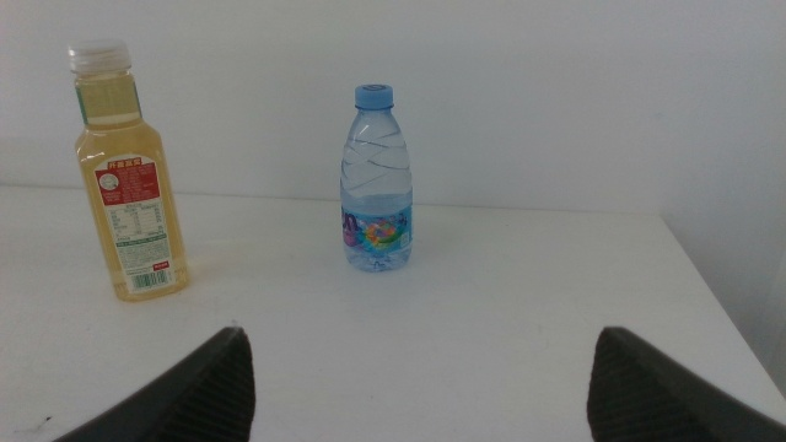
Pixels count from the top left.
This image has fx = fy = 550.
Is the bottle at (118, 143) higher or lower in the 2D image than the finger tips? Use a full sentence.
In the 2D image, the bottle at (118, 143) appears higher than the finger tips.

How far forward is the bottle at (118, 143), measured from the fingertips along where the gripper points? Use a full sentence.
Only counting the approach direction, the bottle at (118, 143) is forward of the fingertip plane by 302mm.

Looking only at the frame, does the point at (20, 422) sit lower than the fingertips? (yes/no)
Yes.

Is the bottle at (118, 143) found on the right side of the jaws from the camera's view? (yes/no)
no

